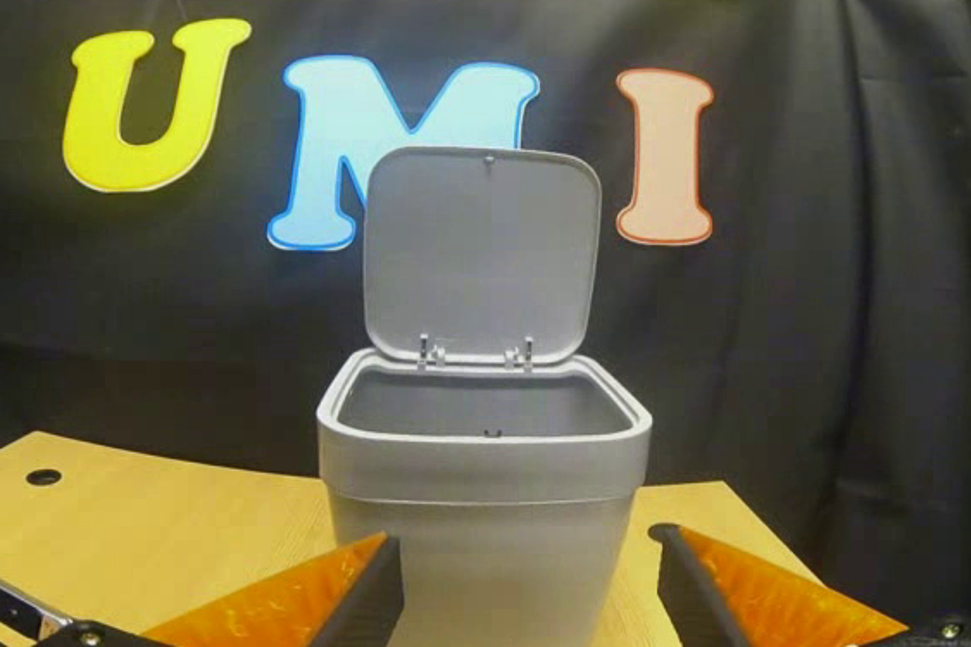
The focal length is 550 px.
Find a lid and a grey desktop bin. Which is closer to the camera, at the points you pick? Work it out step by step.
Lid: pixel (482, 216), depth ≈ 43.4 cm
Grey desktop bin: pixel (519, 492), depth ≈ 27.7 cm
Depths: 27.7 < 43.4
Answer: grey desktop bin
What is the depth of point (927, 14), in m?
0.645
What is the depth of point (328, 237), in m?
0.671
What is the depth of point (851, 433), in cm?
81.3
